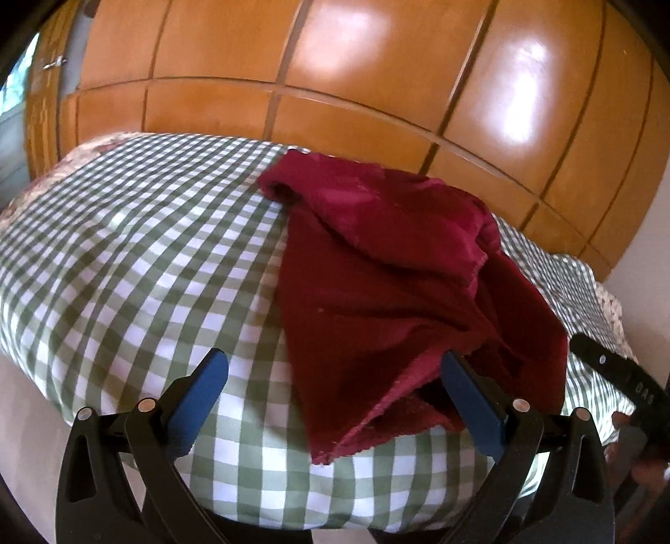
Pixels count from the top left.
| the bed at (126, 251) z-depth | 183 millimeters |
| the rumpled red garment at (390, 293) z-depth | 209 millimeters |
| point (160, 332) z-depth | 150 millimeters |
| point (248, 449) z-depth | 117 millimeters |
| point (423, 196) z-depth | 402 millimeters |
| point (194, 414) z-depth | 71 millimeters |
